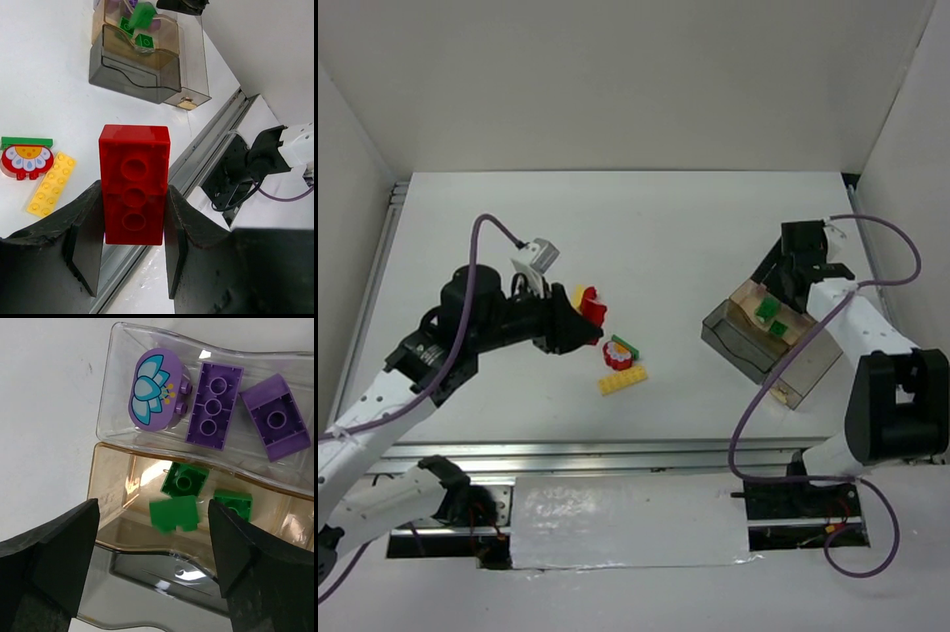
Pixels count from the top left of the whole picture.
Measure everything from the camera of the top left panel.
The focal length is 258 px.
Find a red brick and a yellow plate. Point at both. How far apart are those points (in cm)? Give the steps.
Red brick: at (134, 177), depth ≈ 12.5 cm
Yellow plate: at (52, 184), depth ≈ 36.3 cm
Gap in the image plane ≈ 12.9 cm
Depth gap = 36.3 - 12.5 = 23.8 cm
Total distance = sqrt(gap in the image plane^2 + depth gap^2) = sqrt(12.9^2 + 23.8^2) = 27.1 cm
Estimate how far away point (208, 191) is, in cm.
53.0
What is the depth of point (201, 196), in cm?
52.0
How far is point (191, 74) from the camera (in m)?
0.57
